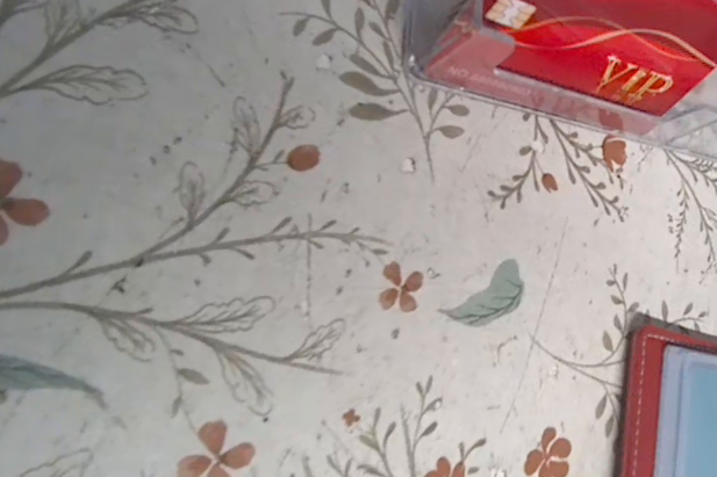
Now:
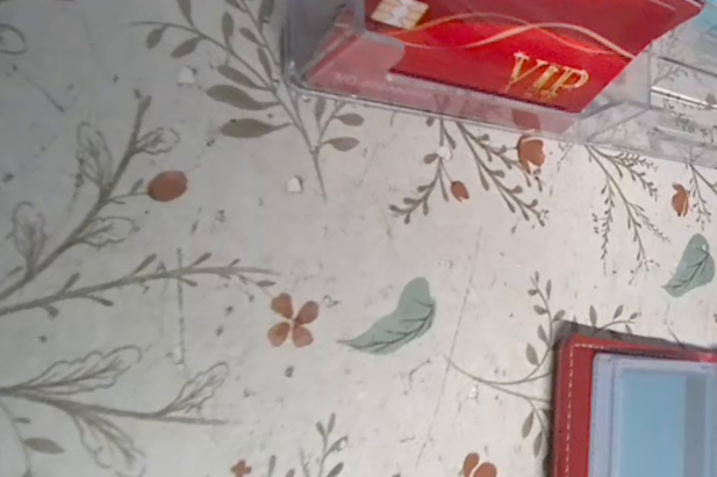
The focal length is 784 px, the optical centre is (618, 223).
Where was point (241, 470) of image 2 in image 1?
[351, 418]
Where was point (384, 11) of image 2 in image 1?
[497, 11]
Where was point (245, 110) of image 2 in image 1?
[370, 96]
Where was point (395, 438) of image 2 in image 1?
[483, 404]
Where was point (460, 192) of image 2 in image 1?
[550, 183]
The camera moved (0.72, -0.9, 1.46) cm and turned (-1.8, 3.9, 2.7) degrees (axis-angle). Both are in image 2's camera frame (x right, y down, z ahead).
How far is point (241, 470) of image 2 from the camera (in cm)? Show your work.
In image 1: (351, 418)
Lens distortion: small, but non-square pixels can throw off triangulation
Estimated depth ≈ 17.1 cm
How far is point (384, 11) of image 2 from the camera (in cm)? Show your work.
In image 1: (497, 11)
Lens distortion: small, but non-square pixels can throw off triangulation
Estimated depth ≈ 17.4 cm
